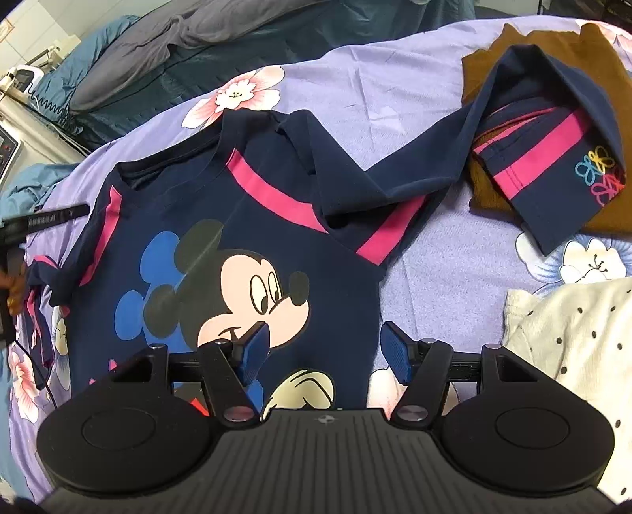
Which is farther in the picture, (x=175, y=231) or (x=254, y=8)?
(x=254, y=8)

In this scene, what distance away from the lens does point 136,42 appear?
65.2cm

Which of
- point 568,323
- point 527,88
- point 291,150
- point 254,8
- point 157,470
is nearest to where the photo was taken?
point 157,470

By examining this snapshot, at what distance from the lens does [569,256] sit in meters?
0.165

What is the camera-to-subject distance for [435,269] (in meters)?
0.215

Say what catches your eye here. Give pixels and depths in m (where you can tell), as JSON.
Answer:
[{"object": "cream dotted garment", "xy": [573, 336]}, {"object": "brown garment", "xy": [593, 59]}, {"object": "purple sheet", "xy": [356, 91], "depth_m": 0.284}]

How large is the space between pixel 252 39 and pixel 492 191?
627 mm

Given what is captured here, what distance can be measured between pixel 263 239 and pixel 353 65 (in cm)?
23.6

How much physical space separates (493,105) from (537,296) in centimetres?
14.8

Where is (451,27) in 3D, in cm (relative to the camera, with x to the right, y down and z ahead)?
(17.3, -30.9, 27.7)

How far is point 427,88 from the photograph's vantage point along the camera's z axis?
10.05 inches

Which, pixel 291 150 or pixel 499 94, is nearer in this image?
pixel 499 94

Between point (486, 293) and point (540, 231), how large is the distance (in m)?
0.062

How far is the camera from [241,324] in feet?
0.766

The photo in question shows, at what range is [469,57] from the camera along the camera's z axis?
23.5cm

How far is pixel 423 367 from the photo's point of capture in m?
0.076

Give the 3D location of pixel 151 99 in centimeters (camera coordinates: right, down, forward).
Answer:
(-57.7, -52.6, 75.7)

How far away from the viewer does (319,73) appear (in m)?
0.312
